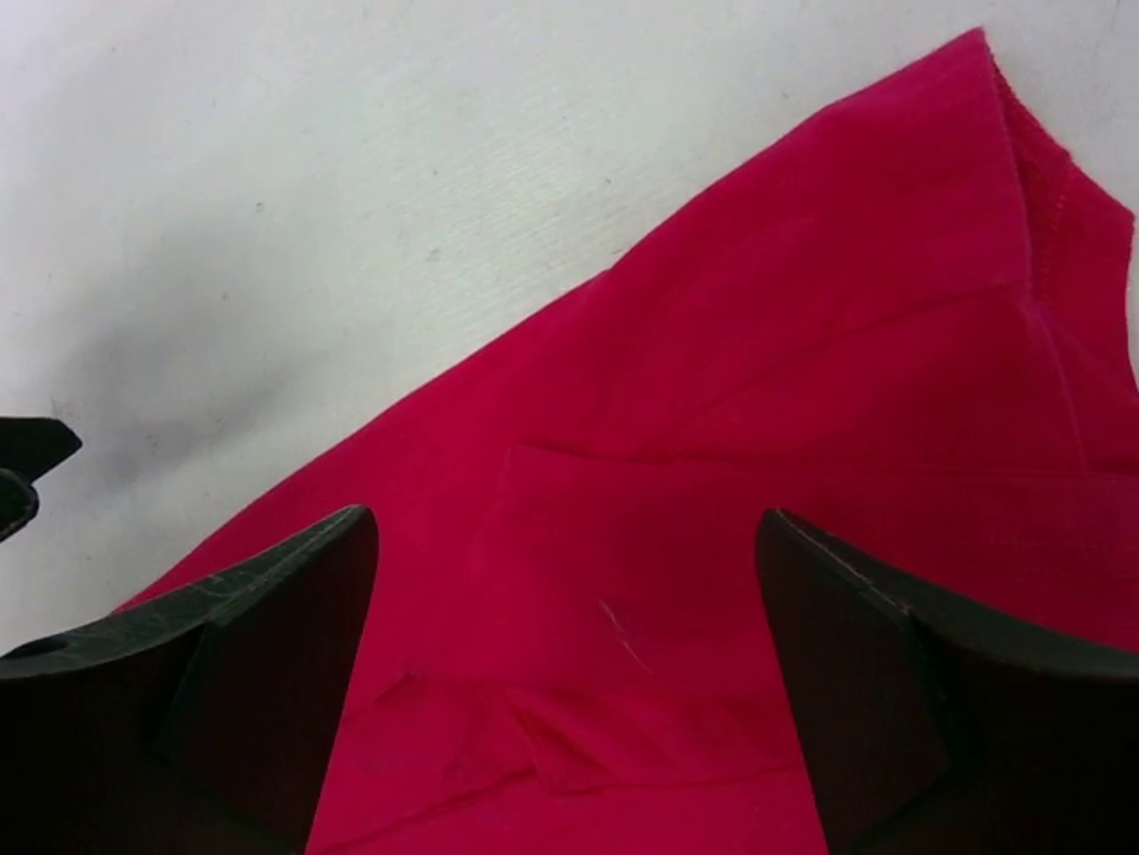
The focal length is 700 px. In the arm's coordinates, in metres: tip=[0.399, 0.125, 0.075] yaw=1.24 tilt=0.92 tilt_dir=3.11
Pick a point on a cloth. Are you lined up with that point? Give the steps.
Cloth: at (867, 339)
Spot straight below the gripper: (638, 486)
Error right in the image: about 0.065 m
Error up in the image: about 0.042 m
Image right, in the arm's axes = (cos(yaw), sin(yaw)) = (cos(1.24), sin(1.24)) = (0.325, 0.946)
Image up, in the arm's axes = (-sin(yaw), cos(yaw)) = (-0.946, 0.325)
Move = error right * image right + error up * image up = 0.065 * (0.325, 0.946) + 0.042 * (-0.946, 0.325) = (-0.019, 0.075) m
New position = tip + move = (0.399, 0.125) + (-0.019, 0.075) = (0.380, 0.200) m
Length of the move = sqrt((-0.019)^2 + 0.075^2) = 0.077 m
Lined up (within 0.02 m)? 0.077 >= 0.02, so no
